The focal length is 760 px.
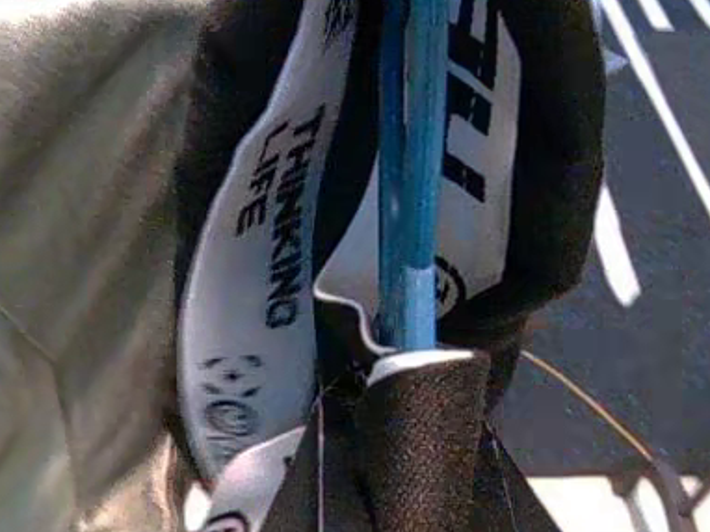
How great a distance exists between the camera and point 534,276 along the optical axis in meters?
0.12

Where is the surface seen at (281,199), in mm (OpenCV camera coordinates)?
(-14, -12, 139)

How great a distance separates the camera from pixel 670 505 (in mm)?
896

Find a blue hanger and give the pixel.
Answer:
(419, 131)

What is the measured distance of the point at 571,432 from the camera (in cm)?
95.2

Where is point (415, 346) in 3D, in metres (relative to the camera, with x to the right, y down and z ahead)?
(0.007, 0.010, 0.090)

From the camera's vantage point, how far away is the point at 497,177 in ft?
0.41

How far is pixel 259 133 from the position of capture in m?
0.13

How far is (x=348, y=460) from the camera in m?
0.08

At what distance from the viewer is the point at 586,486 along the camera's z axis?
910mm

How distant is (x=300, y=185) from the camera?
135 mm
